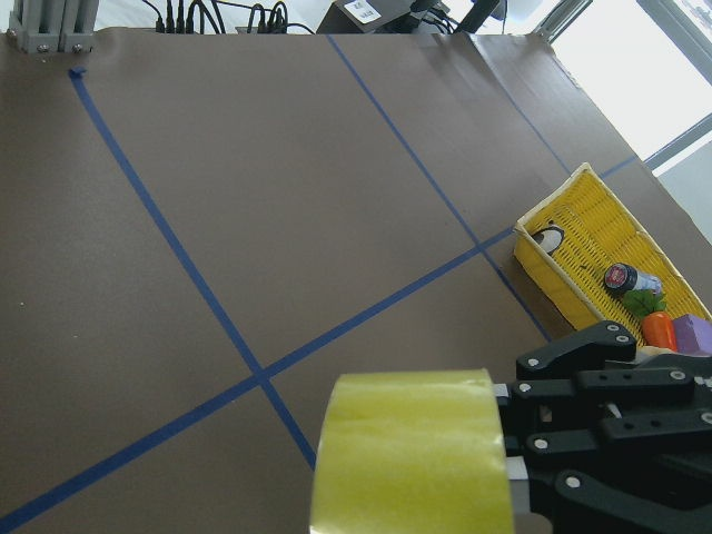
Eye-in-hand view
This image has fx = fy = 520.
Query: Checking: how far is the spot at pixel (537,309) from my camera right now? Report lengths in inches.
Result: 28.4 in.
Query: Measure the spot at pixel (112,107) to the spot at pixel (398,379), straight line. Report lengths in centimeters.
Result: 45.4 cm.
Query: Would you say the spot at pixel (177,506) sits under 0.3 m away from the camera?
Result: No.
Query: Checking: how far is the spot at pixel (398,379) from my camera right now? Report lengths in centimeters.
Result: 19.3 cm.
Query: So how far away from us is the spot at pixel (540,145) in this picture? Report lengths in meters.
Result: 1.002 m.
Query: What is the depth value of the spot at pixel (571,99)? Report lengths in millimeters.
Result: 1227 mm.
